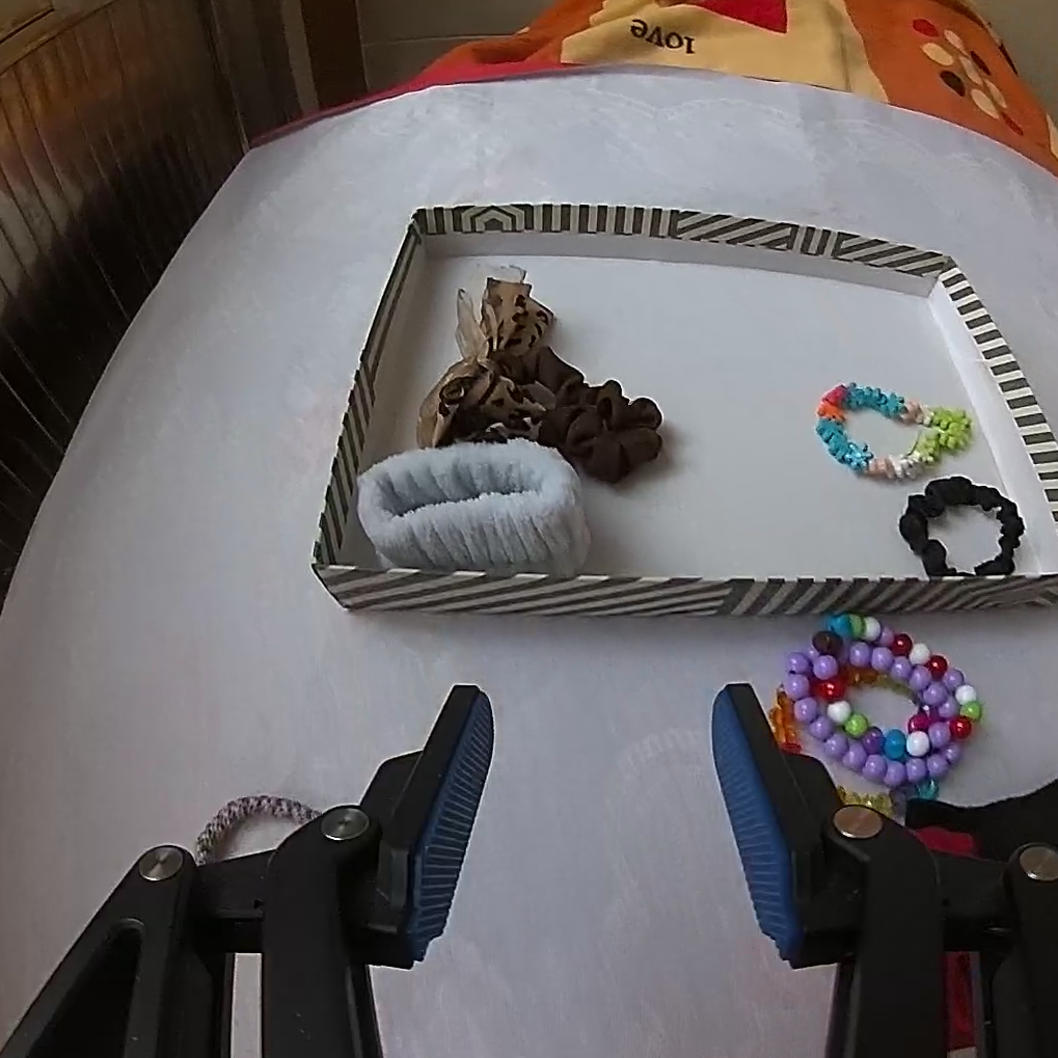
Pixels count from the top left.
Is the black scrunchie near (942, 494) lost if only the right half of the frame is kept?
no
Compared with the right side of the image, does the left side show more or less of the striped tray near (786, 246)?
less
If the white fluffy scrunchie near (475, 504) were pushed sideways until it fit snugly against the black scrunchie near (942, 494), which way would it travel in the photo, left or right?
right
